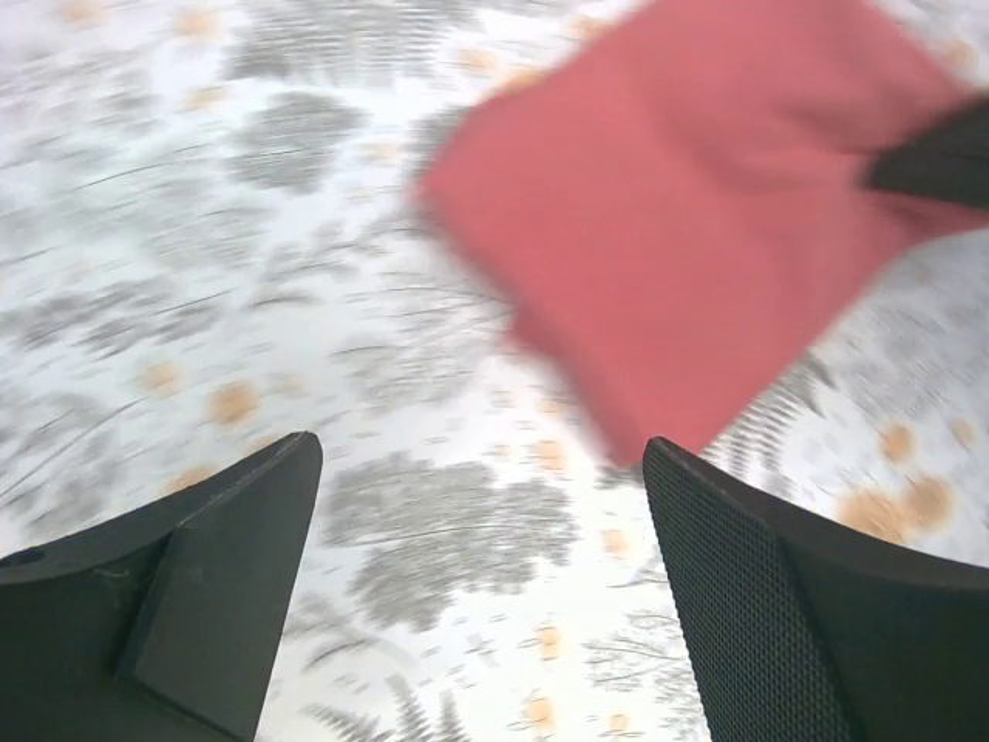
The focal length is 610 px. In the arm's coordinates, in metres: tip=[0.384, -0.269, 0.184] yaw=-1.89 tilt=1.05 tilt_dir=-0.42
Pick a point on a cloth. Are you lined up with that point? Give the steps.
Cloth: pixel (671, 215)
Spot straight below the gripper: (427, 464)
Error right in the picture ~ 0.131 m
Error up in the picture ~ 0.136 m
Picture right, in the arm's axes = (cos(yaw), sin(yaw)) = (cos(-1.89), sin(-1.89)) = (-0.314, -0.949)
Picture up, in the arm's axes = (-sin(yaw), cos(yaw)) = (0.949, -0.314)
Move = error right * picture right + error up * picture up = 0.131 * (-0.314, -0.949) + 0.136 * (0.949, -0.314) = (0.088, -0.167) m
Target = tip + move = (0.384, -0.269) + (0.088, -0.167) = (0.472, -0.436) m
Distance to move = sqrt(0.088**2 + (-0.167)**2) = 0.189 m
Lined up (within 0.02 m)? 0.189 >= 0.02, so no
